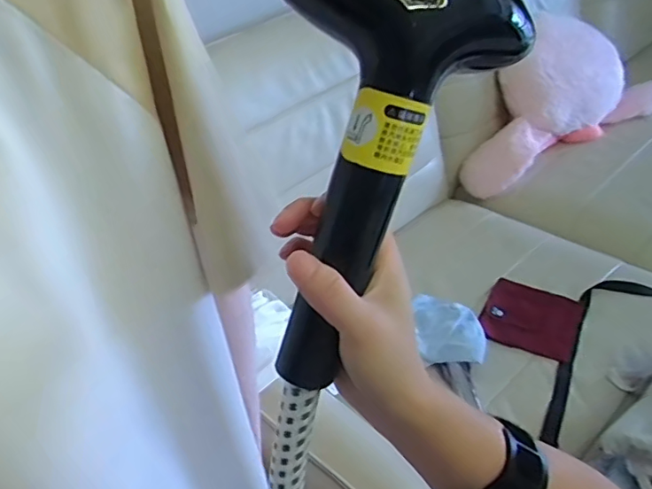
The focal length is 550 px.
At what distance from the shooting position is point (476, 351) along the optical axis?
1.028 m

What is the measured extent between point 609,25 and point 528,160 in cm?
94.0

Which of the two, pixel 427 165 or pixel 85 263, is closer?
pixel 85 263

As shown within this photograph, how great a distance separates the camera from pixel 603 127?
155.0 centimetres

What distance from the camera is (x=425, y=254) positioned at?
1389mm

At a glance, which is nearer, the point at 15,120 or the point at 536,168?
the point at 15,120

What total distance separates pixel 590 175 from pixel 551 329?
0.515 metres

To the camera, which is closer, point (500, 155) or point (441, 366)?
point (441, 366)

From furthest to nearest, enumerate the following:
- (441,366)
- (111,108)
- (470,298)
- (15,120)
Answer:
(470,298) → (441,366) → (111,108) → (15,120)

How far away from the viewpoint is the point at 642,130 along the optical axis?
1520 millimetres

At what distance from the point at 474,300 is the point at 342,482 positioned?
732 millimetres

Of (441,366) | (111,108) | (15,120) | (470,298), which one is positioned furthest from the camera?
(470,298)

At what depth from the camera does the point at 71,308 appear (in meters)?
0.323

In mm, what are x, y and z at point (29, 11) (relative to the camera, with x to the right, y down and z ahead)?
(-146, -114, 263)

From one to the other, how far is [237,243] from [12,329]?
0.150 m

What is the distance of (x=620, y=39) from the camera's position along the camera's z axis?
2.085 meters

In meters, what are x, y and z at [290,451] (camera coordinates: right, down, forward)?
(-0.022, 0.125, 0.333)

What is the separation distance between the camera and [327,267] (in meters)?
0.280

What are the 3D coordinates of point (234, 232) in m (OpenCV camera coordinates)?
(-0.064, -0.008, 0.380)

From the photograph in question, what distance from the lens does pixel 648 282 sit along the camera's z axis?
1.165m

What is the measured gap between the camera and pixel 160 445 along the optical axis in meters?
0.438

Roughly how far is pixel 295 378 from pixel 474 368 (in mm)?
779
